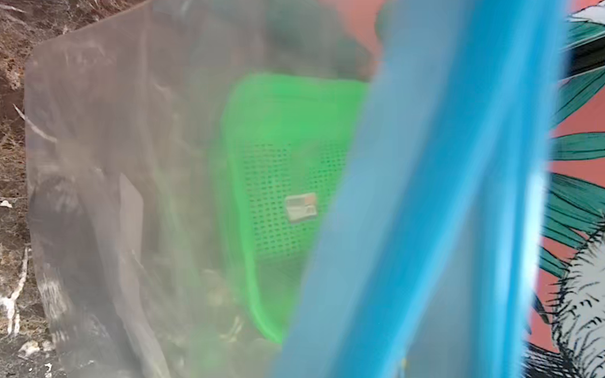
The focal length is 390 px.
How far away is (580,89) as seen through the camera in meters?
0.707

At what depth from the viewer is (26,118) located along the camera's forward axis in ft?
1.072

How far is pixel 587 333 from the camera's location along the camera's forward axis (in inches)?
24.78

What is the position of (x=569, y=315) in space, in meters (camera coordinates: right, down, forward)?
(0.389, 0.180, 0.649)

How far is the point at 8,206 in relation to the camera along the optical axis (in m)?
0.306

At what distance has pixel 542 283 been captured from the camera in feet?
2.235

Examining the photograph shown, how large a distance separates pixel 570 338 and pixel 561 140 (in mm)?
289

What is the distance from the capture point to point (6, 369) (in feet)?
0.931

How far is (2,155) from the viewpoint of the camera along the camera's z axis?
12.16 inches

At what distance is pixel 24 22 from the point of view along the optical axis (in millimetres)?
340

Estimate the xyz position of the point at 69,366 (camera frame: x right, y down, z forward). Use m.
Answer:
(-0.183, 0.131, 0.269)

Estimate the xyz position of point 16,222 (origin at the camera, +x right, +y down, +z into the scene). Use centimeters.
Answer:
(-25.7, 2.7, 30.7)

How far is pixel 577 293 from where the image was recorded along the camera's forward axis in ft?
2.128
